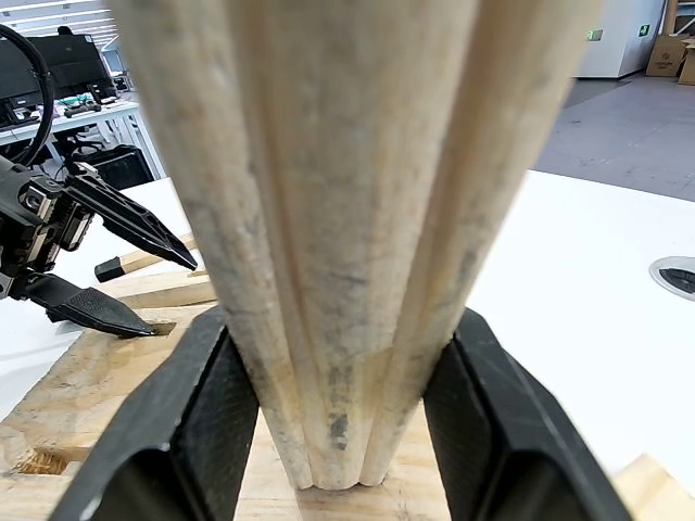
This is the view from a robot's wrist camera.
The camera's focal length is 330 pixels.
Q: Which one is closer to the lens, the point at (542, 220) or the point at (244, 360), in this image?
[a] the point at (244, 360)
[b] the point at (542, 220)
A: [a]
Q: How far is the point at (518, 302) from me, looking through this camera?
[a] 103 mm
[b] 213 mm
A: [b]
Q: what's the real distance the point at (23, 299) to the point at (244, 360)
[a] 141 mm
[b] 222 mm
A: [b]
